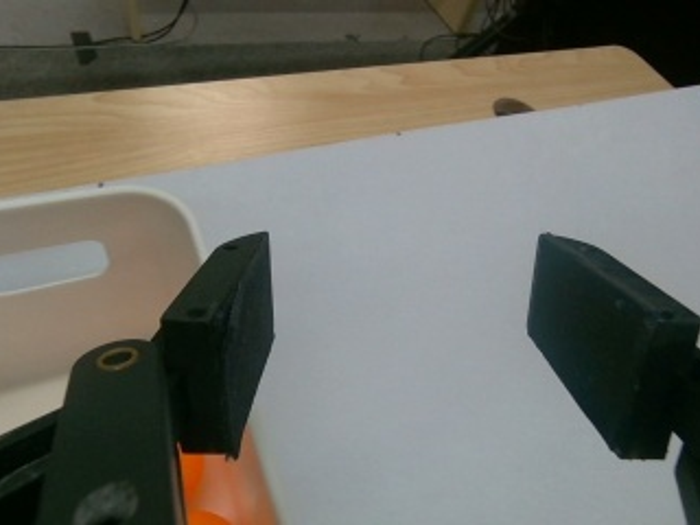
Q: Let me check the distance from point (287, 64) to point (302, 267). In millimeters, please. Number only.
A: 1412
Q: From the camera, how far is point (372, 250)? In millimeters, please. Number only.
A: 289
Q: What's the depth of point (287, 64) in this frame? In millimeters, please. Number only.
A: 1520
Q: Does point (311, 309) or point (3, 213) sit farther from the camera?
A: point (311, 309)
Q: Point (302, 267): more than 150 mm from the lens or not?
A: Yes
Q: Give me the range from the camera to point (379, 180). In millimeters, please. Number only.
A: 323
